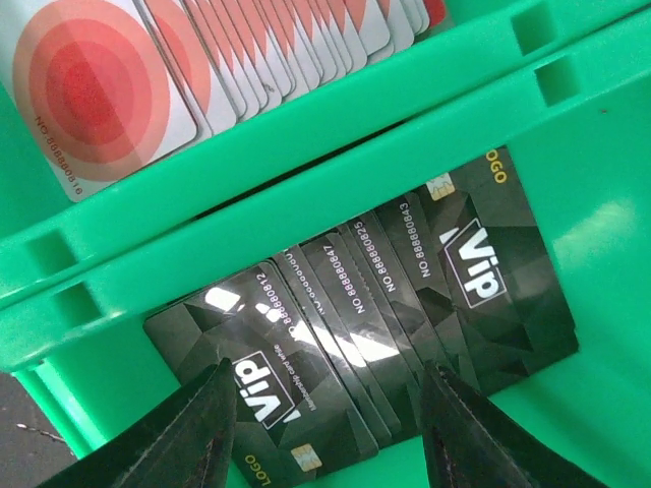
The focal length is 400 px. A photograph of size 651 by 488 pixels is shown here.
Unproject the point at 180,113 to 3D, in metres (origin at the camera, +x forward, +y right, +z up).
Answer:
(0.122, -0.045, 0.041)

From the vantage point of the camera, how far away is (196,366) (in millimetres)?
142

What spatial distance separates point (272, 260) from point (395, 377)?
0.202ft

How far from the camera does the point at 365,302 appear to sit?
5.43 inches

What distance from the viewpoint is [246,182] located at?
0.213 feet

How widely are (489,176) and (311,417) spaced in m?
0.11

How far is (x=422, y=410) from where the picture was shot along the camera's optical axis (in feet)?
0.31

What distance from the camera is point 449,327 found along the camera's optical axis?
0.14m

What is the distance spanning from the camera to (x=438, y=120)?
64 millimetres

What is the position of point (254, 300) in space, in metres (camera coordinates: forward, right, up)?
(0.135, -0.024, -0.018)

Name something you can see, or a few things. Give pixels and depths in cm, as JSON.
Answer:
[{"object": "green bin", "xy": [305, 173], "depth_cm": 6.5}]

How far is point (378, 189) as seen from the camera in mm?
65

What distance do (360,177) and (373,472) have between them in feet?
0.41

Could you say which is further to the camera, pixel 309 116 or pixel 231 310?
pixel 231 310

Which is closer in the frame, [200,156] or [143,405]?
[200,156]

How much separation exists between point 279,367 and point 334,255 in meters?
0.04

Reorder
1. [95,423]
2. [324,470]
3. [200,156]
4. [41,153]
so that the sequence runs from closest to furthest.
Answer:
[200,156] < [95,423] < [41,153] < [324,470]

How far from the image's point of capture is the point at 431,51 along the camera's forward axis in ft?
0.21
